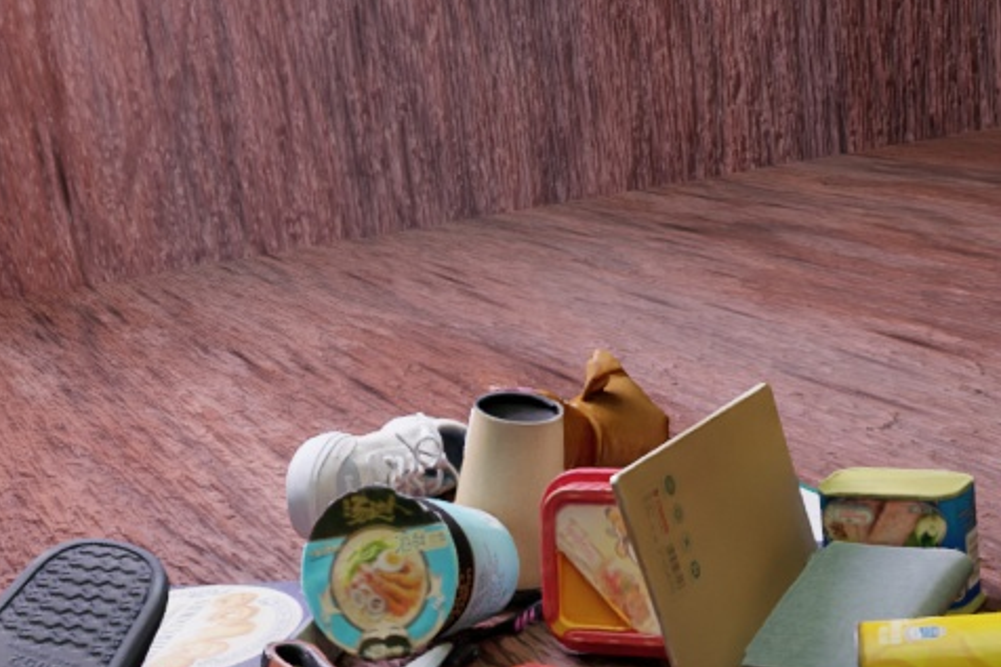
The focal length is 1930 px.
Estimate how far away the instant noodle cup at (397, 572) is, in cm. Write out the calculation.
Edge pixels: (300, 572), (519, 572)
True size across the view: about 14.1 cm
Apparent size = 519 - 300 = 219 px
Depth = focal length * true size / apparent size = 1930 * 14.1 / 219 = 124.3 cm
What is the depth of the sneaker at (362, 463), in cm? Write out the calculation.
Edge pixels: (284, 493), (463, 443)
True size across the view: about 14.6 cm
Apparent size = sqrt((463 - 284)^2 + (493 - 443)^2) = 186 px
Depth = focal length * true size / apparent size = 1930 * 14.6 / 186 = 151.5 cm
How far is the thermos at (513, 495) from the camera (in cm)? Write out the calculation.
Edge pixels: (551, 397), (519, 588)
True size across the view: about 13.3 cm
Apparent size = sqrt((551 - 519)^2 + (588 - 397)^2) = 194 px
Depth = focal length * true size / apparent size = 1930 * 13.3 / 194 = 132.3 cm
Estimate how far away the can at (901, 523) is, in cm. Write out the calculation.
Edge pixels: (824, 539), (977, 539)
True size across the view: about 9.8 cm
Apparent size = 977 - 824 = 153 px
Depth = focal length * true size / apparent size = 1930 * 9.8 / 153 = 123.6 cm
